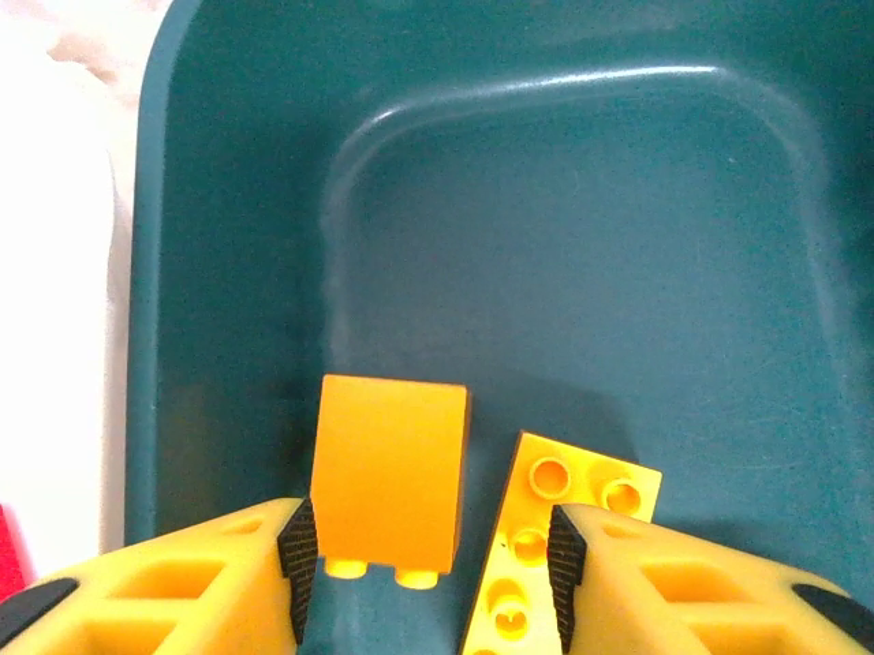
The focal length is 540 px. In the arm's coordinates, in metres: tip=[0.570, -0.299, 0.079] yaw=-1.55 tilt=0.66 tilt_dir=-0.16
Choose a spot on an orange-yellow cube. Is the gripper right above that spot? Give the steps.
Orange-yellow cube: at (392, 435)
Where the gripper would land: (418, 511)
Offset right in the image ≈ -0.006 m
Offset up in the image ≈ 0.016 m
Image right, in the arm's axes = (cos(yaw), sin(yaw)) = (cos(-1.55), sin(-1.55)) = (0.021, -1.000)
Image up, in the arm's axes = (-sin(yaw), cos(yaw)) = (1.000, 0.021)
Move = offset right · image right + offset up · image up = -0.006 · (0.021, -1.000) + 0.016 · (1.000, 0.021) = (0.016, 0.006) m
Goal = tip + move = (0.570, -0.299) + (0.016, 0.006) = (0.586, -0.293) m
Length of the move = √(0.016² + 0.006²) = 0.017 m
Lined up (within 0.02 m)? 0.017 < 0.02, so yes
